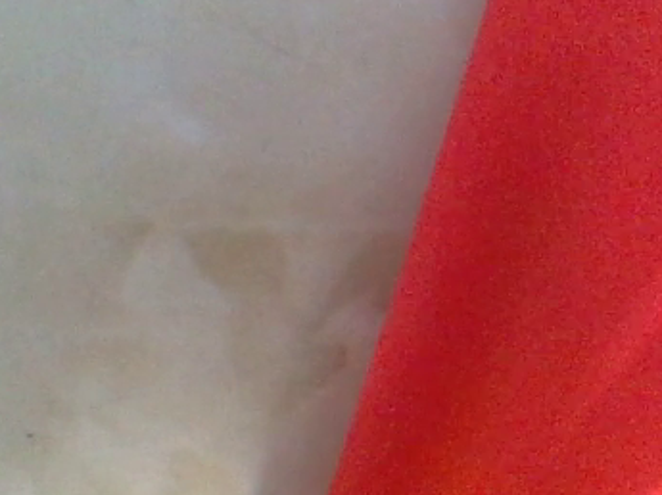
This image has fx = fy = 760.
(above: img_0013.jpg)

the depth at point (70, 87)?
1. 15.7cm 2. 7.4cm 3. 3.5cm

2

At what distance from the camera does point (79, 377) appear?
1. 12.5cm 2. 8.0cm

2

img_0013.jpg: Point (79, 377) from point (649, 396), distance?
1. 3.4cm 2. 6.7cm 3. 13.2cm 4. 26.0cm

2

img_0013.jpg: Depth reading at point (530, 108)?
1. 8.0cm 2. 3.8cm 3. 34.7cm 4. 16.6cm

1

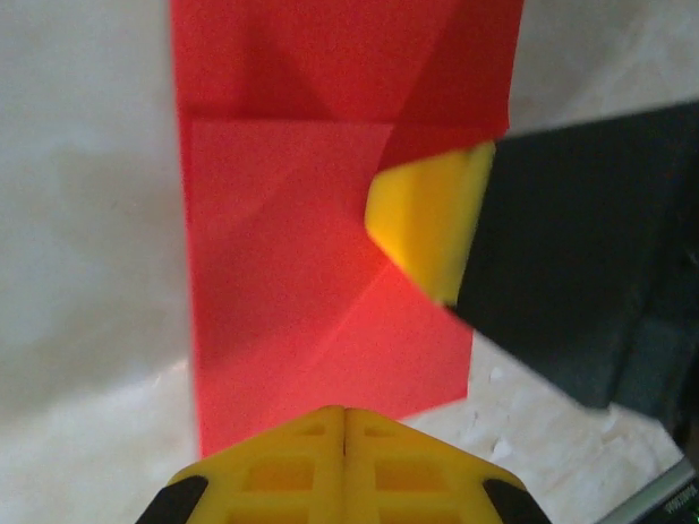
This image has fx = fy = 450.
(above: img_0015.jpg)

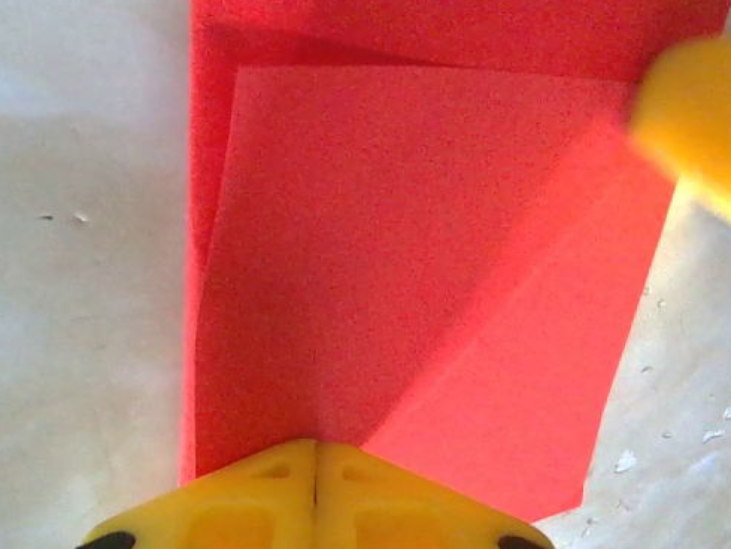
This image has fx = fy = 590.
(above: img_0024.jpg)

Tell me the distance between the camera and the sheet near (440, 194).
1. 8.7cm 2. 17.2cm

1

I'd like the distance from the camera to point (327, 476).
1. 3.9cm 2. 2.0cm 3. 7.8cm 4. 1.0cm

3

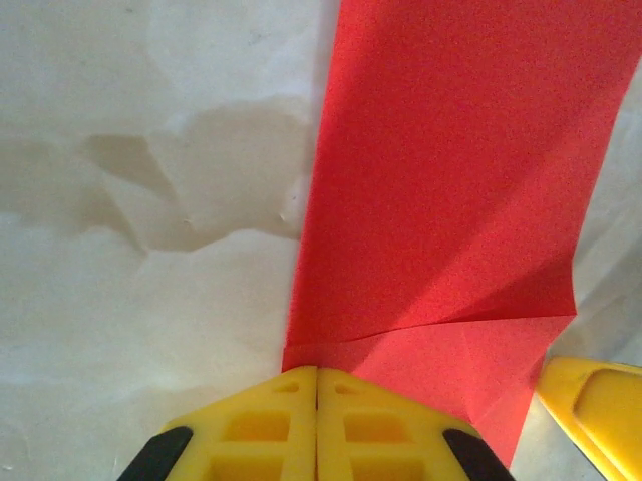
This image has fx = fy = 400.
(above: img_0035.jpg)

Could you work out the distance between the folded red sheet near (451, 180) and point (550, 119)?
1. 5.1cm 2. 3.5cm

2

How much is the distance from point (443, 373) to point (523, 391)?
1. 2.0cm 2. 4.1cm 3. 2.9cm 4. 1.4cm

2

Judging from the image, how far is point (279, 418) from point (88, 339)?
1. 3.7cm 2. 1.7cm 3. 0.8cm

1

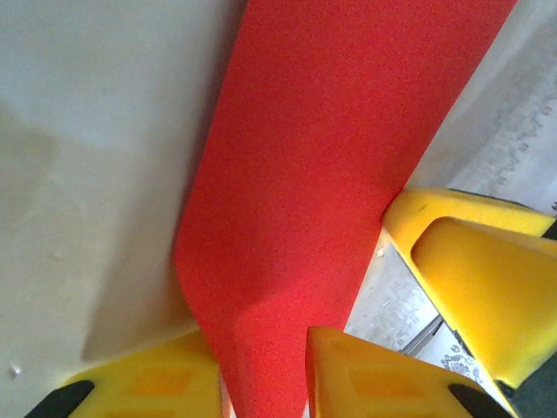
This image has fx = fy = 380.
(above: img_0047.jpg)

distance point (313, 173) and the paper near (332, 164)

0.7cm

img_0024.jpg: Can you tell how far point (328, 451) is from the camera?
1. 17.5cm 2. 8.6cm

2

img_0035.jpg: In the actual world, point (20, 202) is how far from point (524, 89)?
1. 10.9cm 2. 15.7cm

1

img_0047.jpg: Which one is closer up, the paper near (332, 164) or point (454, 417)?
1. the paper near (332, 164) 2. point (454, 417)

2

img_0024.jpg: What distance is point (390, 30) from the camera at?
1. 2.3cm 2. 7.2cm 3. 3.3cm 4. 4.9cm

2

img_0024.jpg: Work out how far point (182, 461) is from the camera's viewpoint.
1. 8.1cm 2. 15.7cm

1

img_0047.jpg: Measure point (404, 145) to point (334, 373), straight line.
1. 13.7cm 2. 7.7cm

2

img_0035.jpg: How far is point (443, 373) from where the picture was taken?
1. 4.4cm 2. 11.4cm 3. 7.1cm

2

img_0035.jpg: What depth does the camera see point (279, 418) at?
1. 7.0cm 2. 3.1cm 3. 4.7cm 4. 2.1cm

1

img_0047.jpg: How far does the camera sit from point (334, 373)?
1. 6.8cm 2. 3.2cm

1

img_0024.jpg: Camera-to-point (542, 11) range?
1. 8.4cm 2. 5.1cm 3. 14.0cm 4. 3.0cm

1

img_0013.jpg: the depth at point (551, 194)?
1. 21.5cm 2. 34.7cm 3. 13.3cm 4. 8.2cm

4

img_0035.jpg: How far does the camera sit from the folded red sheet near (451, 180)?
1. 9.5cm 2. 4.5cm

1

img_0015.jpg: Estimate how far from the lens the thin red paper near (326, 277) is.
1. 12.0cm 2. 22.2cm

1

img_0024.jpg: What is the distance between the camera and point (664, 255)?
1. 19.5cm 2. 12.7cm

2

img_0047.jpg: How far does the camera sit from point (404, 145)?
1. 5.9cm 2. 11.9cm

2

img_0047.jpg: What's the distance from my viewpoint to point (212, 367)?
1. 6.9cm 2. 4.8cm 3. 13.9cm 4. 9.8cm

1

